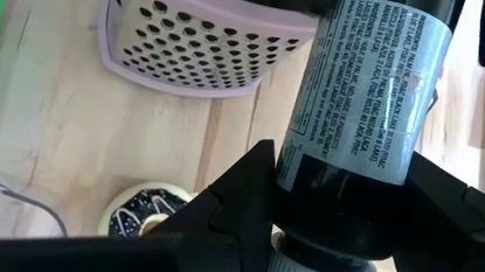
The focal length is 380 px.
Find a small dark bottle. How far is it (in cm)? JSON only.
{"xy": [383, 35], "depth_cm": 8.1}
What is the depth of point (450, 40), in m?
0.088
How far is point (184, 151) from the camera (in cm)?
36.2
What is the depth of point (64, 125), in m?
0.322
